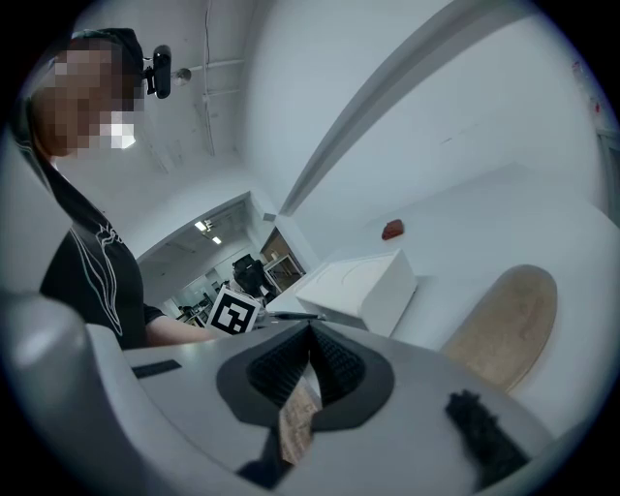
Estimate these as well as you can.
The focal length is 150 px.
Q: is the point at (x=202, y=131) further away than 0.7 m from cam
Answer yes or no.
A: Yes
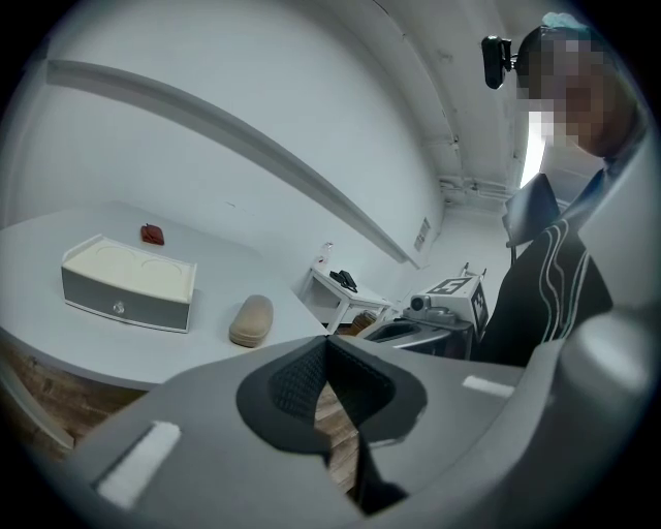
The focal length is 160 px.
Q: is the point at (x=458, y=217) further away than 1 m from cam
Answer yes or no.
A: Yes
